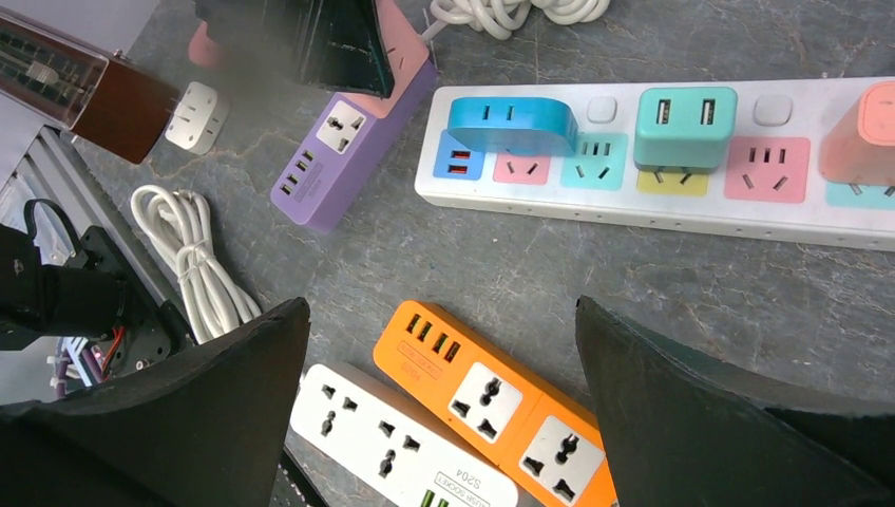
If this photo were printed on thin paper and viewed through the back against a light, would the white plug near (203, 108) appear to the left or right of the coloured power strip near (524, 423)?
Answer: right
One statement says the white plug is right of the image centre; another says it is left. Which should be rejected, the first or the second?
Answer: the first
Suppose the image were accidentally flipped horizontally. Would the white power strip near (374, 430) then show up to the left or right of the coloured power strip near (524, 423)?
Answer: right
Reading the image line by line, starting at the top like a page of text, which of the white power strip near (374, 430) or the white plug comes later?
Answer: the white power strip
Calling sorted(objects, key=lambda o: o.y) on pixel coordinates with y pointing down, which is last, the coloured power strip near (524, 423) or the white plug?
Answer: the coloured power strip
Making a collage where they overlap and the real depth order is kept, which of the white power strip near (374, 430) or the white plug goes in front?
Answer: the white power strip
